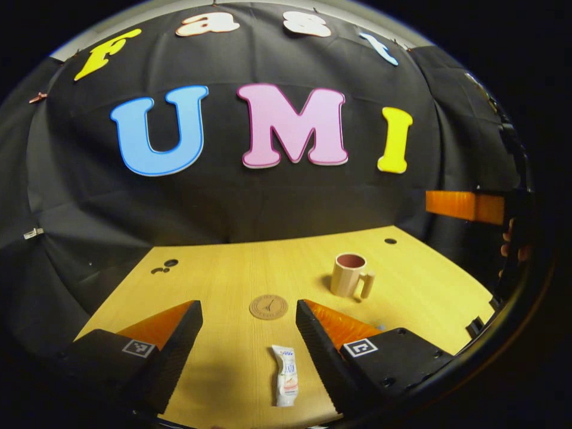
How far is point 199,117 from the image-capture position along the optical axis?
45.3 centimetres

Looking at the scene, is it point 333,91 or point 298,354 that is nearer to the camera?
point 298,354

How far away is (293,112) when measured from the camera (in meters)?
0.520

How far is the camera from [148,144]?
429mm

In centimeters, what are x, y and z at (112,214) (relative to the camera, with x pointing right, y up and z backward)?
(-63.1, 0.7, -48.7)

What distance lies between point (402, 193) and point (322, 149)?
1.506ft

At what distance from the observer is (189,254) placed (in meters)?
0.607

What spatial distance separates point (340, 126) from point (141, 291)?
2.828 ft

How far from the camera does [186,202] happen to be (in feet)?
1.880

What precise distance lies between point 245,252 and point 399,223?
73.4 cm

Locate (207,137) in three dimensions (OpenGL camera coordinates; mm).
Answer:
(-224, 264, -491)

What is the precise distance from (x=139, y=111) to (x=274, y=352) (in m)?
0.790

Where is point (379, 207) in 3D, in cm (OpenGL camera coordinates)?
(40.7, 3.5, -75.8)

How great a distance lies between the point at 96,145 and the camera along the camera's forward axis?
359 millimetres

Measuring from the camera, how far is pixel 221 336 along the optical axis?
0.297 meters

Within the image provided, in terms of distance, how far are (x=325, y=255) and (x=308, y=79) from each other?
668 millimetres

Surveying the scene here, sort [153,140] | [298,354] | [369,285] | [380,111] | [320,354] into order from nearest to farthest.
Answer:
1. [320,354]
2. [298,354]
3. [369,285]
4. [153,140]
5. [380,111]

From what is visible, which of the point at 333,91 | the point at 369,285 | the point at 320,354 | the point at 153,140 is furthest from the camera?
the point at 333,91

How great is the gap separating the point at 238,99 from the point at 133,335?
2.047 feet

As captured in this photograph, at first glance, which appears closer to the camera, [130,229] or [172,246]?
[130,229]

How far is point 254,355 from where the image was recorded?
25.9 centimetres

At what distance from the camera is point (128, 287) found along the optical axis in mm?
386

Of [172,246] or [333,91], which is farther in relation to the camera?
[172,246]
